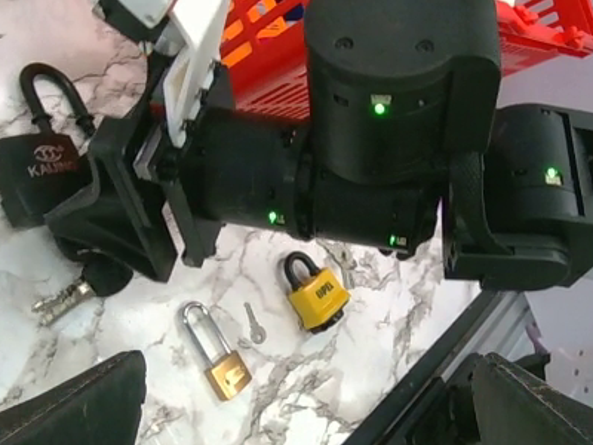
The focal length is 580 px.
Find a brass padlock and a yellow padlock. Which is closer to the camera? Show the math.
Brass padlock: pixel (227, 373), depth ≈ 42.0 cm
Yellow padlock: pixel (319, 298), depth ≈ 49.4 cm
Depths: 42.0 < 49.4
Closer to the camera: brass padlock
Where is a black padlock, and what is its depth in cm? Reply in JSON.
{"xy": [39, 169], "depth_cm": 33.3}
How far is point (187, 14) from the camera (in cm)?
21.4
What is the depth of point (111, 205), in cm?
28.8
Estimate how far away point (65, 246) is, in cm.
35.2
